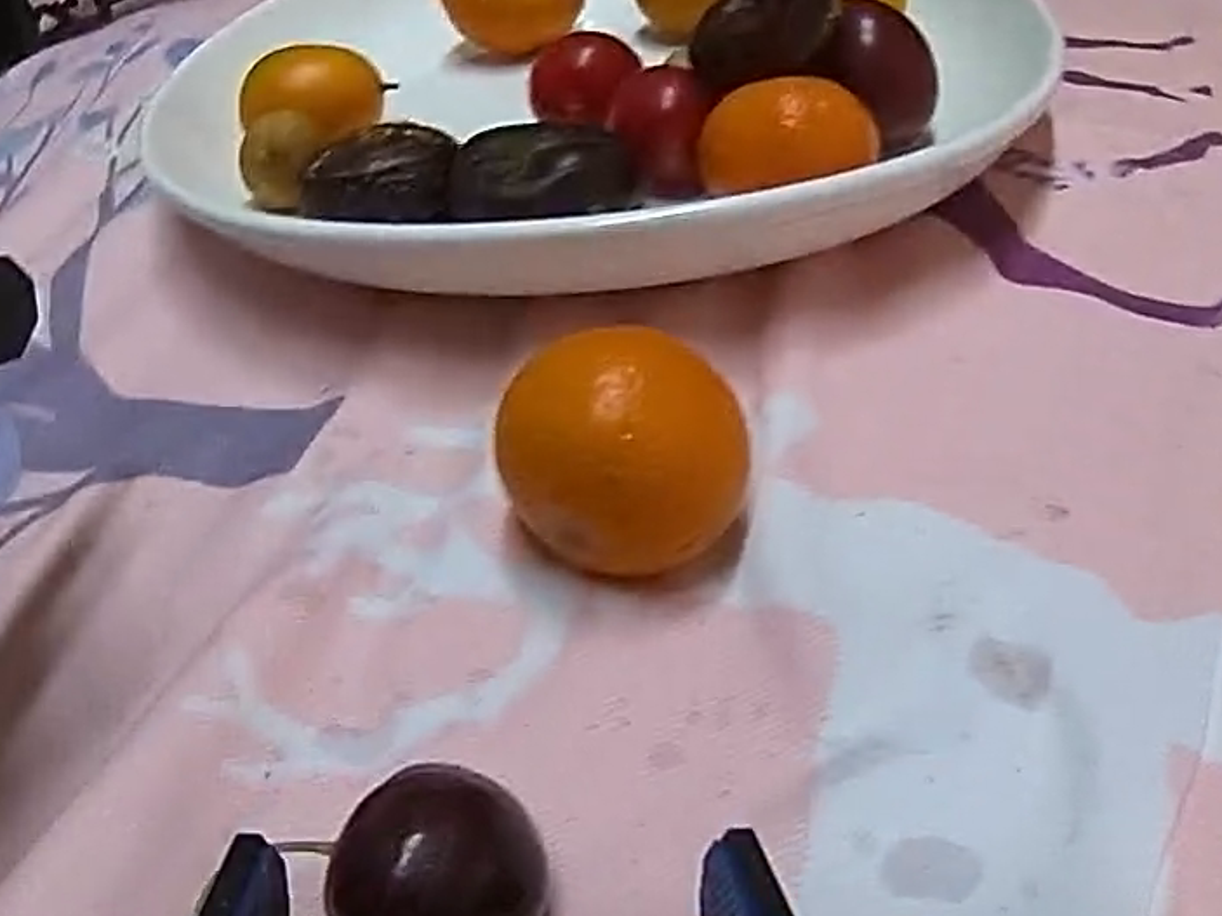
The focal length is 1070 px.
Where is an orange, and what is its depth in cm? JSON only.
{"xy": [617, 430], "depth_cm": 15.6}
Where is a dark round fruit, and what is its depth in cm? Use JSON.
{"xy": [433, 885], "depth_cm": 12.3}
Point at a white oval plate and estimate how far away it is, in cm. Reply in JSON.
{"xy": [995, 39], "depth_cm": 24.8}
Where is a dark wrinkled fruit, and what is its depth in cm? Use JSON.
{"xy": [772, 23], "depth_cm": 20.2}
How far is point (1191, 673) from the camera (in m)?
0.143
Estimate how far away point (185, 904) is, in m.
0.153
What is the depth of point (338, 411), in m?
0.220
